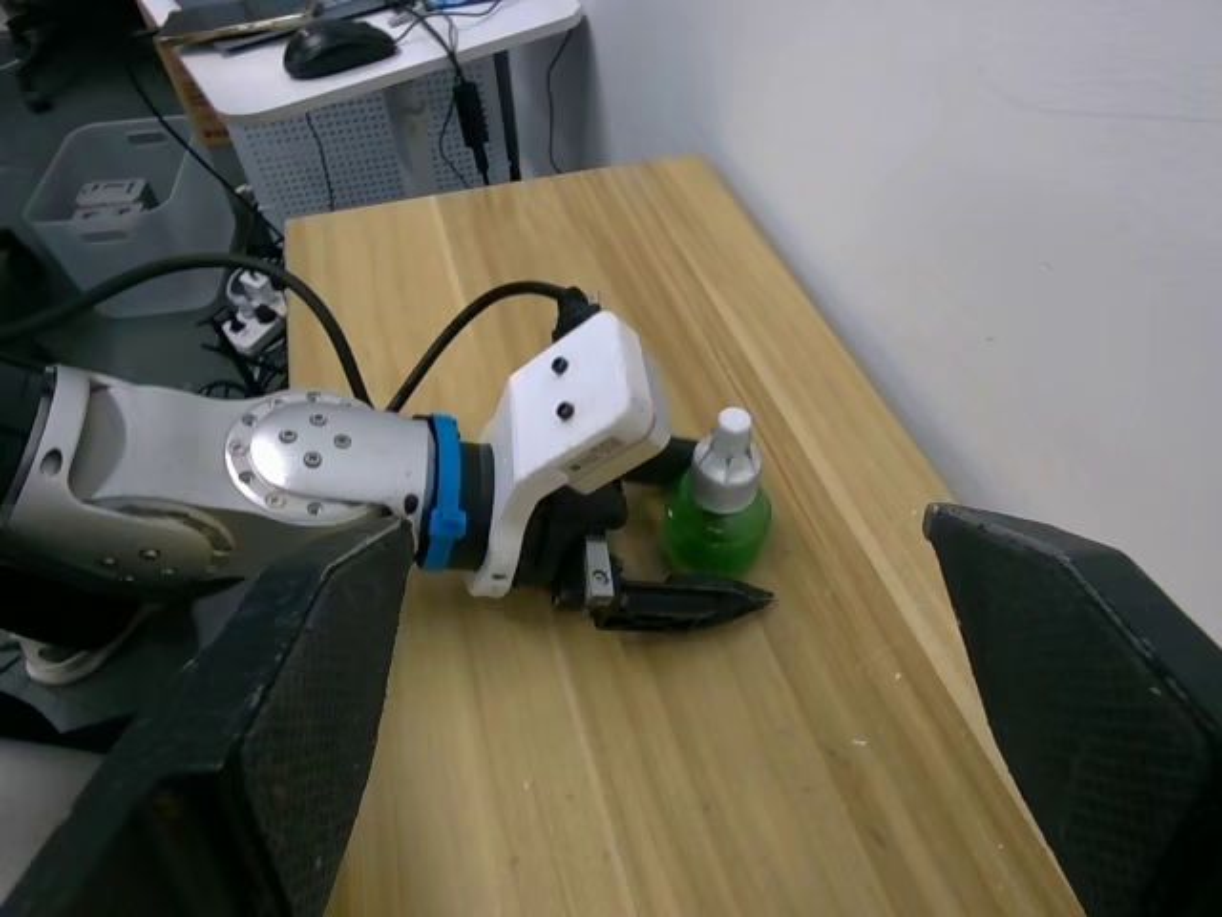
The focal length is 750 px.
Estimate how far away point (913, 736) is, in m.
0.273
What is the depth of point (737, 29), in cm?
51.9
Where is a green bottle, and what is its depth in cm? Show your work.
Location: (718, 511)
Edges: (681, 481), (768, 503)
Apparent span = √((768 − 681)² + (503 − 481)²) = 90 px
Physical span ≈ 3.8 cm
Depth = focal length × physical span / apparent span = 750 × 3.8 / 90 = 31.7 cm
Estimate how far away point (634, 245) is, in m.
0.481
